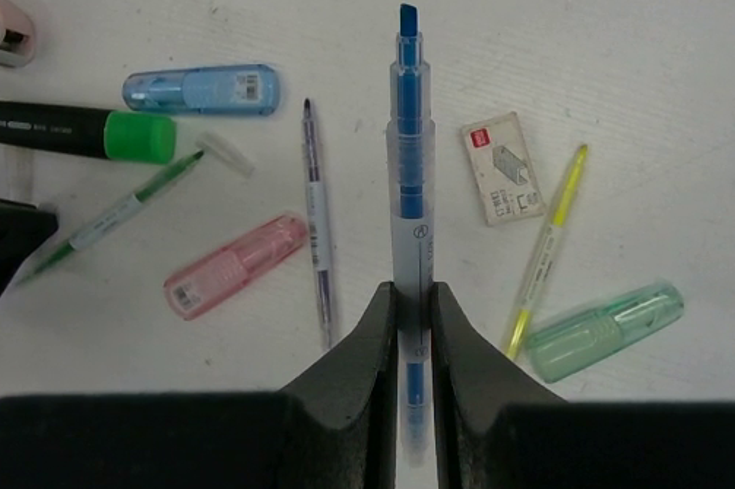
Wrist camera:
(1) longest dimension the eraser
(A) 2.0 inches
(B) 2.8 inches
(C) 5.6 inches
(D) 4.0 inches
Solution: A
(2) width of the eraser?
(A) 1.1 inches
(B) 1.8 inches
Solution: A
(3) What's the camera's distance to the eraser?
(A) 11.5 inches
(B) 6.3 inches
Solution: A
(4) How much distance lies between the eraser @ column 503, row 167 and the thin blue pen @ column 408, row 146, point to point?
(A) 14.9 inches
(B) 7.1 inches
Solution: B
